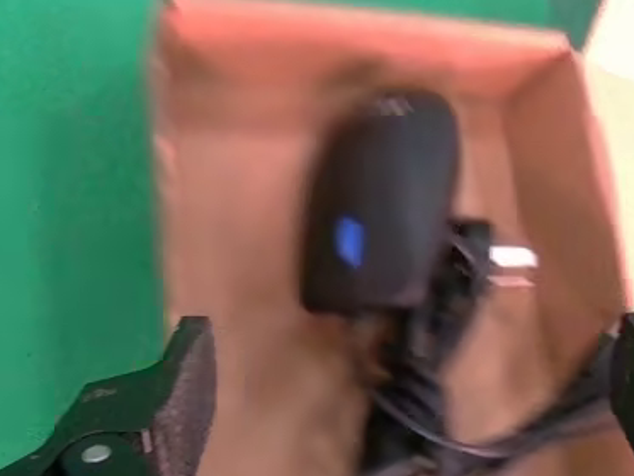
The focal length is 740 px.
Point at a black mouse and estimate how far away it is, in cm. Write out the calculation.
Pixel: (384, 174)
Edges: (363, 312), (397, 90)
Size in the image = √((397 − 363)² + (312 − 90)²) = 225 px
Actual size ≈ 8.3 cm
Depth = focal length × actual size ÷ size in the image = 740 × 8.3 ÷ 225 = 27.3 cm
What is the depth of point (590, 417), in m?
0.305
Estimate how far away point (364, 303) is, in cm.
26.6
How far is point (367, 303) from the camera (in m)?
0.266
